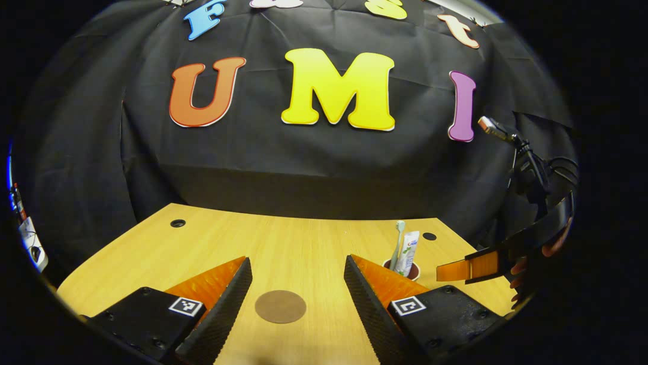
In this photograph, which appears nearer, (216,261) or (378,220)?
(216,261)

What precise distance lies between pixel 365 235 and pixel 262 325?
0.407 metres

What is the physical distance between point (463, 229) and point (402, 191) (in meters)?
0.458

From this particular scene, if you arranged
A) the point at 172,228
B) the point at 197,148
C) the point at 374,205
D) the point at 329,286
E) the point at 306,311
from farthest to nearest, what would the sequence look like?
1. the point at 374,205
2. the point at 197,148
3. the point at 172,228
4. the point at 329,286
5. the point at 306,311

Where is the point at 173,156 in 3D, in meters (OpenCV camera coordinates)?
(-0.494, -0.100, 0.489)

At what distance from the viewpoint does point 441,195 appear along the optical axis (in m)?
0.625

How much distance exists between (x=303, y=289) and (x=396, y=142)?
517 millimetres

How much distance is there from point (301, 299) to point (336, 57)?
27.52 inches

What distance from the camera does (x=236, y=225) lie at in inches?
20.51

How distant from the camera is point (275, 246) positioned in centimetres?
45.4

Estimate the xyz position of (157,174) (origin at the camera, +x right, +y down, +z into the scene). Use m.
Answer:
(-0.592, -0.036, 0.497)

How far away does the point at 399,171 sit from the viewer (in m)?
0.586

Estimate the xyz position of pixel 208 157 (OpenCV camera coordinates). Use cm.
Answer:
(-35.4, -8.8, 50.9)

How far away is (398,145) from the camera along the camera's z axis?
561mm

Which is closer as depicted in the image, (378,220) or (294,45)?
(294,45)

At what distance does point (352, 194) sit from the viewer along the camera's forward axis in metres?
0.598

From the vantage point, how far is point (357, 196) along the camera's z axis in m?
0.602

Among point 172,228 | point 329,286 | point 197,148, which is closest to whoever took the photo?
point 329,286

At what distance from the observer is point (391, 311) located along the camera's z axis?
66 millimetres

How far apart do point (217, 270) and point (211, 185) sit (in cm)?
52.5

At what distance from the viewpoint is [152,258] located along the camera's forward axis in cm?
27.7

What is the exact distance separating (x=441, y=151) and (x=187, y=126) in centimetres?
84.7

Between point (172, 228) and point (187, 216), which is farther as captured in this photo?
point (187, 216)
